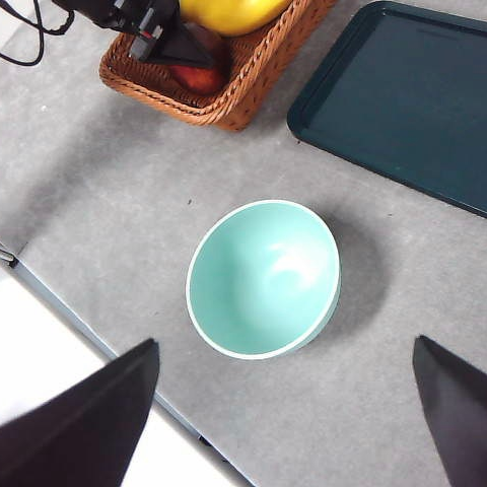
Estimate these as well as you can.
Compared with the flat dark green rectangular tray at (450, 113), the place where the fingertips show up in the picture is lower.
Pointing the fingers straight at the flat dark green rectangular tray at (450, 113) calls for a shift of 137 millimeters right and 34 millimeters up.
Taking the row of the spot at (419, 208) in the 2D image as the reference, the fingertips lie below it.
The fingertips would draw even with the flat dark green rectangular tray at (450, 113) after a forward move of 290 millimeters.
